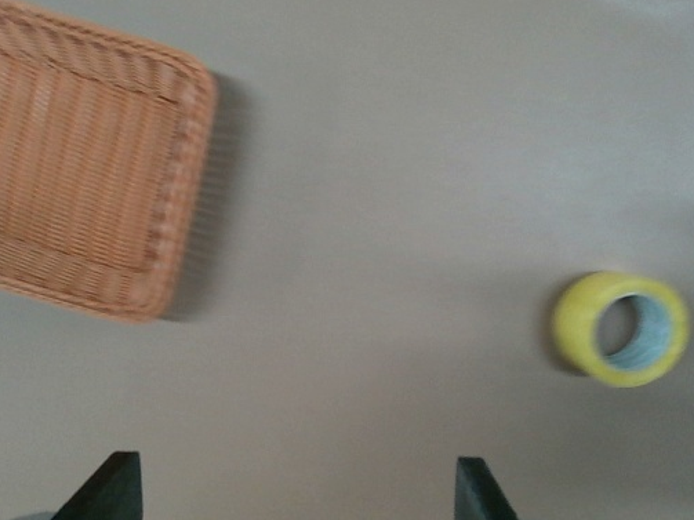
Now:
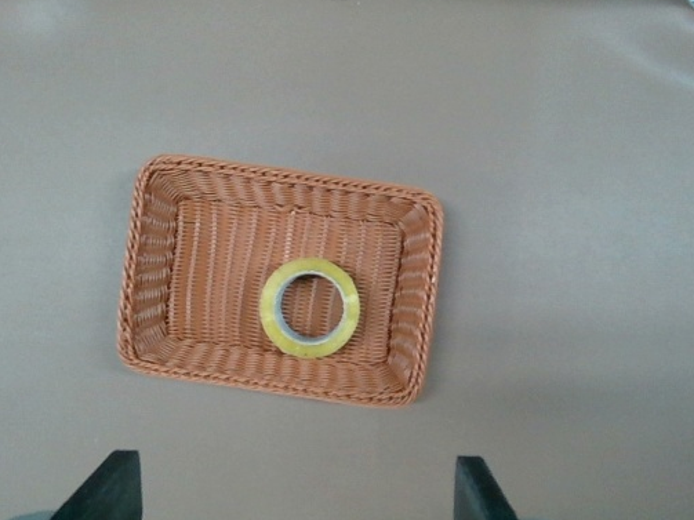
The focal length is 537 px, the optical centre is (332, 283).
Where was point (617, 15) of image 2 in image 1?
out of view
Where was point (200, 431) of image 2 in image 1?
out of view
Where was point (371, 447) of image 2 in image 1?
[123, 366]
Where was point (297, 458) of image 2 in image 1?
[35, 366]
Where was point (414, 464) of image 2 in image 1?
[171, 392]
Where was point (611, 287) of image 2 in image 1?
[433, 221]
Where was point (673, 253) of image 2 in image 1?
[515, 191]
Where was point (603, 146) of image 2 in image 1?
[452, 43]
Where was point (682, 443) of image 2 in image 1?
[482, 412]
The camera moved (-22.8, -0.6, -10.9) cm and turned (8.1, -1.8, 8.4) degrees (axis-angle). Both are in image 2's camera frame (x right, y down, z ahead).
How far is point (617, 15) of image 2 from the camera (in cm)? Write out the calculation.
In image 1: out of view, so can't triangulate
Depth ≈ 64.8 cm
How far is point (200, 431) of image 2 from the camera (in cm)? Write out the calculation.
In image 1: out of view, so can't triangulate
Depth ≈ 65.1 cm
